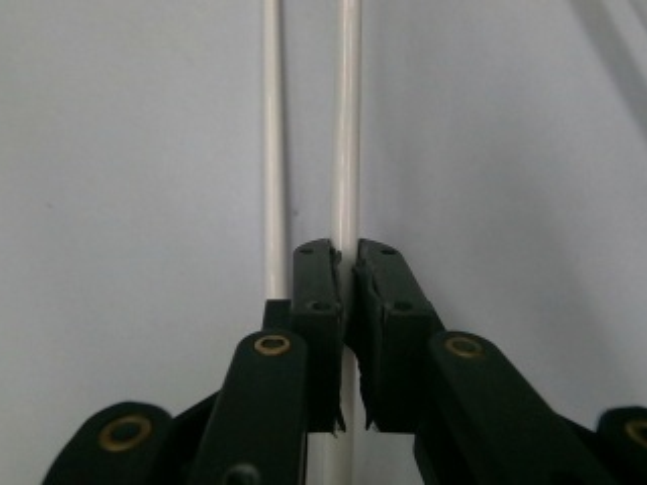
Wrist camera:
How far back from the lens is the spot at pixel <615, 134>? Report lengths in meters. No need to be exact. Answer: 0.14 metres
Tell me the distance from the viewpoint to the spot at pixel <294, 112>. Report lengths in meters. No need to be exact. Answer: 0.13 metres
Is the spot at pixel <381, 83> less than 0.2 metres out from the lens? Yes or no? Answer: yes
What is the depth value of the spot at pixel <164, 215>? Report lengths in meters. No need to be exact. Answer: 0.13 metres
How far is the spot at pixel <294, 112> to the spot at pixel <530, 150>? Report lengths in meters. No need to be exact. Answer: 0.07 metres
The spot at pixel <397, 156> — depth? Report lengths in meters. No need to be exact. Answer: 0.13 metres
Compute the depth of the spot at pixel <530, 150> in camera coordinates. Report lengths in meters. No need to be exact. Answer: 0.13 metres
